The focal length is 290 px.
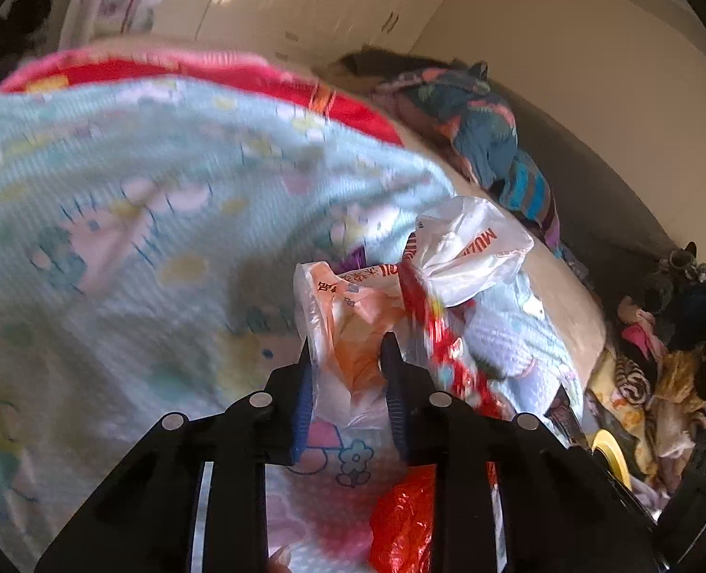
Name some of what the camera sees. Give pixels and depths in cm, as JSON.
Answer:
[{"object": "plastic bag", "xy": [342, 326], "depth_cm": 11.0}]

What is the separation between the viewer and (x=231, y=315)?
0.510 feet

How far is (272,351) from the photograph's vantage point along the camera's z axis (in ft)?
0.526

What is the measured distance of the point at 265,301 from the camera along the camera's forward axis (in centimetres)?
18.6

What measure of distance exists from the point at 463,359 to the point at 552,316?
0.525 meters

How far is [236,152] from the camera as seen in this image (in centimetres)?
25.6

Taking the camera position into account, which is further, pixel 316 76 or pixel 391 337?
pixel 316 76

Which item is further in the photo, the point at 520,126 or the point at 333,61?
the point at 333,61

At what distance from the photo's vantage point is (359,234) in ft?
0.918

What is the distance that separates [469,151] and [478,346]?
0.868 m

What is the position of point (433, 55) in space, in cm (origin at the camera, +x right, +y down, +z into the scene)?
(78.9, -218.4, 204.1)

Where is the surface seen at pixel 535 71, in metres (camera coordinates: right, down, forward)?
(1.378, -1.577, 1.388)

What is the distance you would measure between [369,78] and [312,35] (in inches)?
53.35

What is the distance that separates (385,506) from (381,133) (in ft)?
2.095

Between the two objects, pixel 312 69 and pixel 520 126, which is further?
pixel 520 126

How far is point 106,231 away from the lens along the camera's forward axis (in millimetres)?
134

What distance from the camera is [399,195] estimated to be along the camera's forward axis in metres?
0.390

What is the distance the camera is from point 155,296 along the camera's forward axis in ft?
0.429
